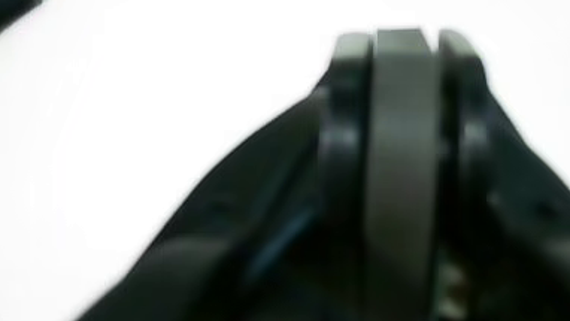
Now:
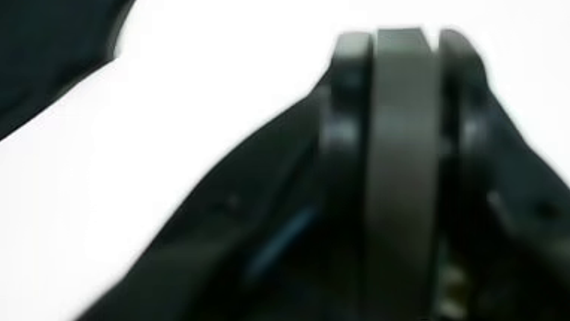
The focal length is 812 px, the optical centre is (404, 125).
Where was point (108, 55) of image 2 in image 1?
out of view
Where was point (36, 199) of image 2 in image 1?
out of view
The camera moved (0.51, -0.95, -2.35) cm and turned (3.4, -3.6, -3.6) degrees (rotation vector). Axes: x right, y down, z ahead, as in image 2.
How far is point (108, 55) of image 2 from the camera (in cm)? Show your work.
Same point in image 1: out of view, so can't triangulate
Depth ~ 43.1 cm
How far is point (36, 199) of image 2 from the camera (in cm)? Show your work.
Same point in image 1: out of view, so can't triangulate
Depth ~ 38.3 cm
